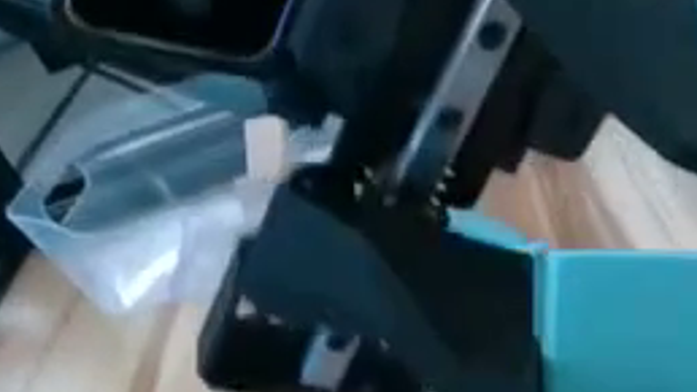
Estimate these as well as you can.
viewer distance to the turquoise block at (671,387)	91 mm
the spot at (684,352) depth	91 mm
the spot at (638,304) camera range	93 mm
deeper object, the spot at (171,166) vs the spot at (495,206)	the spot at (171,166)
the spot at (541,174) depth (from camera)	509 mm
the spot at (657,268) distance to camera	94 mm
